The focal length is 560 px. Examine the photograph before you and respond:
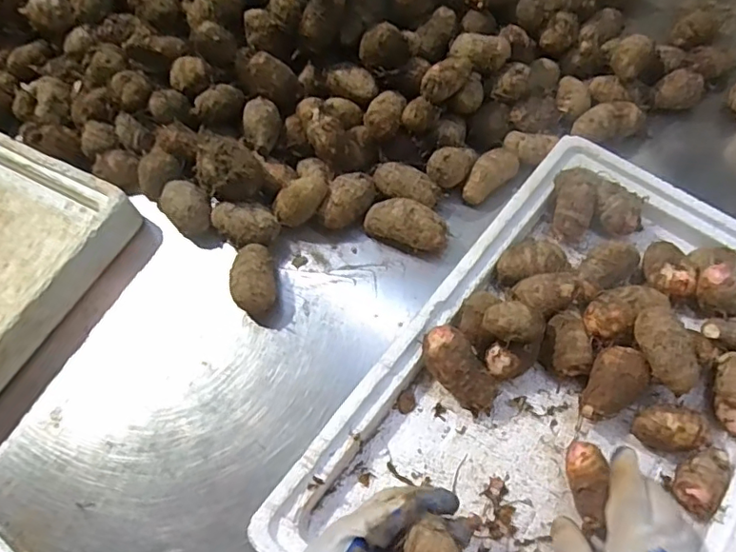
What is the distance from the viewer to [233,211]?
56.3 cm

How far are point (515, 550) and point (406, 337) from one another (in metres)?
0.18

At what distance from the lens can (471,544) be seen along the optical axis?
0.42 metres

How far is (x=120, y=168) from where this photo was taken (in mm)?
624

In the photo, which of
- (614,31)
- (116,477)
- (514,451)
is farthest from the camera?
(614,31)

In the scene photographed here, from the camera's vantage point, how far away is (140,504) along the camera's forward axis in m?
0.50

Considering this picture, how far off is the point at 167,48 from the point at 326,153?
0.22 meters

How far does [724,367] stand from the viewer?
432 millimetres

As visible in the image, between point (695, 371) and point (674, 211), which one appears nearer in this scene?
point (695, 371)

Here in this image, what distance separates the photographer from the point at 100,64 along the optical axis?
0.64 m

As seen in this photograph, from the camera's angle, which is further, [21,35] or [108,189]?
[21,35]

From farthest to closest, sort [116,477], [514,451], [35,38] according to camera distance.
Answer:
[35,38], [116,477], [514,451]

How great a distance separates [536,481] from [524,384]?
0.08 m

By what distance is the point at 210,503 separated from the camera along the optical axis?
48.8 centimetres

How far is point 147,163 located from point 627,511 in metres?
0.53

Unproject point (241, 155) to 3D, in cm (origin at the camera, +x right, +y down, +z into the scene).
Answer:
(-11.9, -11.5, 54.6)

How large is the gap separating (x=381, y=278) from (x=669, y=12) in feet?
1.67

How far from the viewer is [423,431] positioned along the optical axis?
1.527 ft

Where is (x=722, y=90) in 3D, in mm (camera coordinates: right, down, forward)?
(426, -223, 629)

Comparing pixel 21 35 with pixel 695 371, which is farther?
pixel 21 35

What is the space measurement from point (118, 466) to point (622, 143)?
58.6 centimetres

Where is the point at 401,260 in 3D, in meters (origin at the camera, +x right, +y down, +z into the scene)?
(0.035, -0.016, 0.558)

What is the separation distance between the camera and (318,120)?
556 mm
